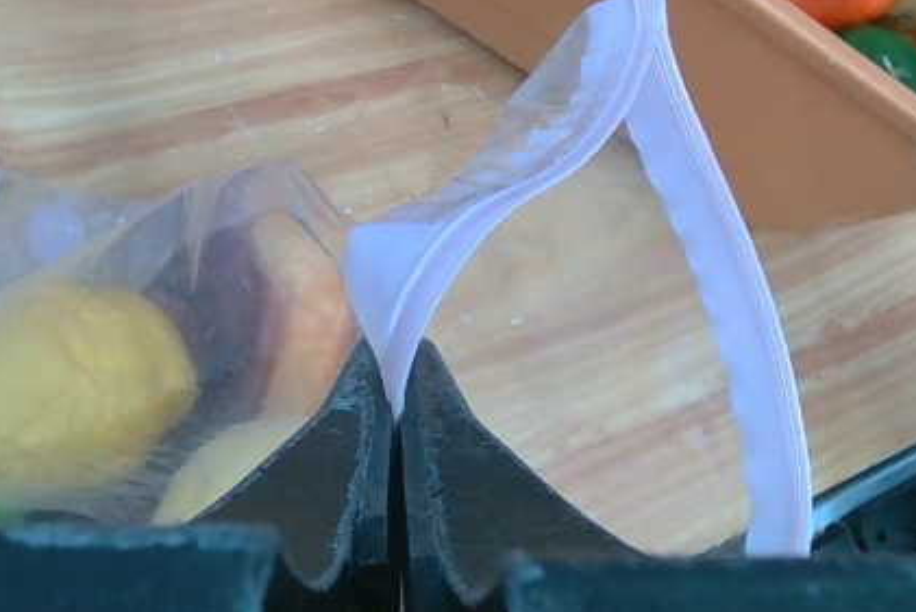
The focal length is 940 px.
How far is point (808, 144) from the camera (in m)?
0.389
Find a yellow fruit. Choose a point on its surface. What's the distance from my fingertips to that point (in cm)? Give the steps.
Where the fingertips would meet: pixel (397, 359), depth: about 14.9 cm
Yellow fruit: pixel (53, 397), depth: about 27.7 cm
Ahead = object depth - fingertip depth = 27.7 - 14.9 = 12.8 cm
Right of the fingertips: about -10.3 cm
Down from the fingertips: about 2.7 cm
Straight-line distance = sqrt(ahead^2 + right^2 + down^2) = sqrt(12.8^2 + (-10.3)^2 + 2.7^2) = 16.6 cm
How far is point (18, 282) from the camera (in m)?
0.373
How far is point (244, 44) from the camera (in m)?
0.433
